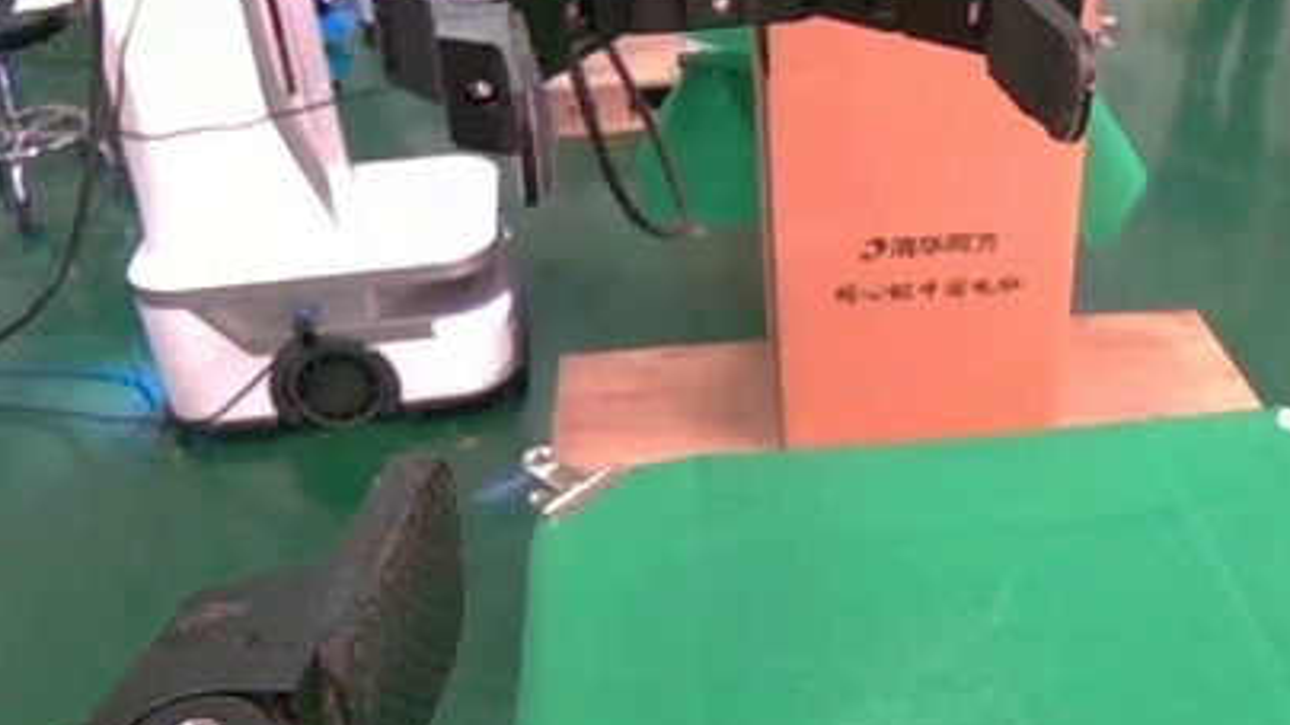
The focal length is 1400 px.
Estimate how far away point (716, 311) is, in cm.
259.2
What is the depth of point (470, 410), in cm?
237.7
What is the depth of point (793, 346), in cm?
196.8
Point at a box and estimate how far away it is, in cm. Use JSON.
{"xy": [921, 186], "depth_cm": 185.1}
